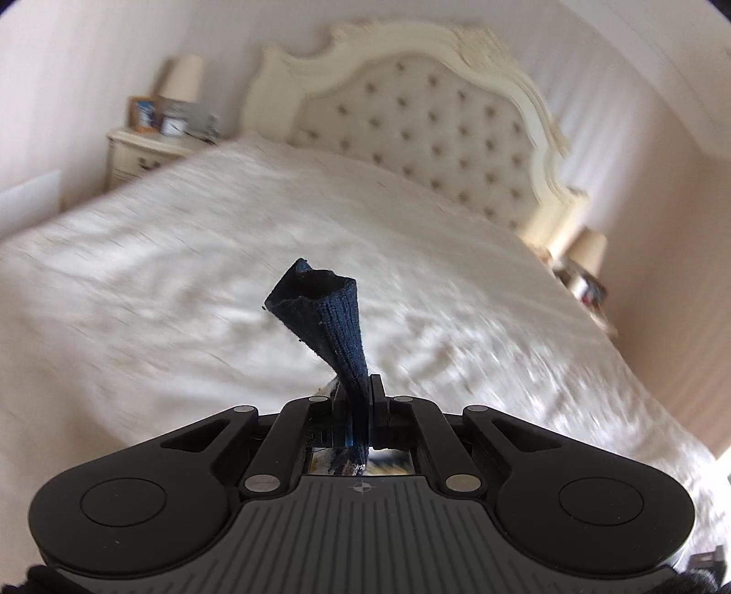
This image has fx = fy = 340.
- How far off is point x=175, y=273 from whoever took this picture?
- The camera is 475 mm from point x=175, y=273.
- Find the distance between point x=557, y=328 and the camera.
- Point x=557, y=328 sits about 1021 mm away.
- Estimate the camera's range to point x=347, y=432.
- It's roughly 106 mm from the lens.
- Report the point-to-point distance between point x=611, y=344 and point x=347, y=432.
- The distance is about 1416 mm.
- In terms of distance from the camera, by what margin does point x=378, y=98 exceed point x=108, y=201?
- It's 848 mm deeper.
